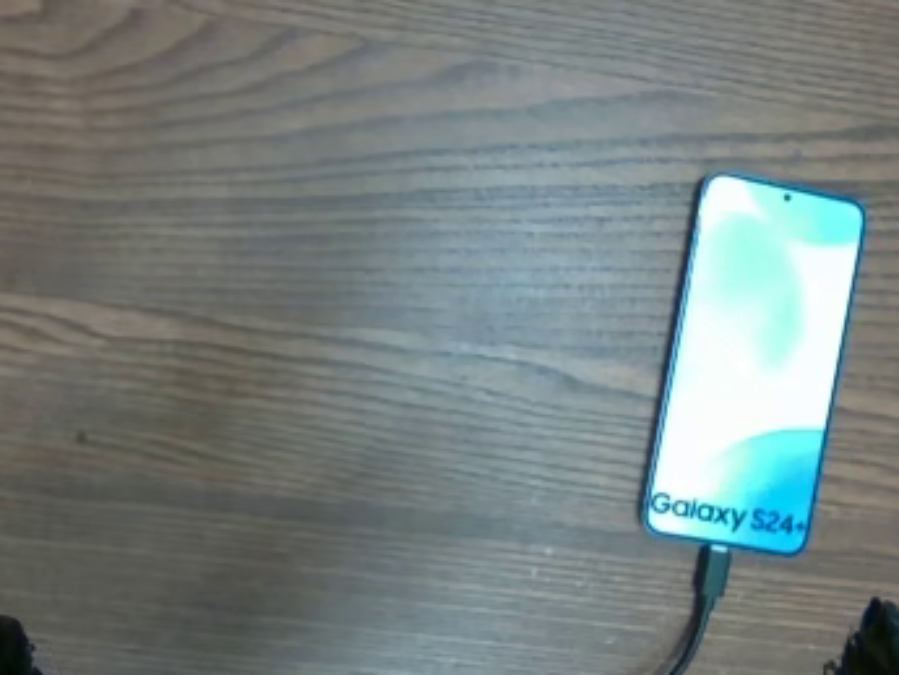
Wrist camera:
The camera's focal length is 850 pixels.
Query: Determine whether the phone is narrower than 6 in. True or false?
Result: true
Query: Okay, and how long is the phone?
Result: 6.1 in
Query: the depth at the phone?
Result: 14.3 in
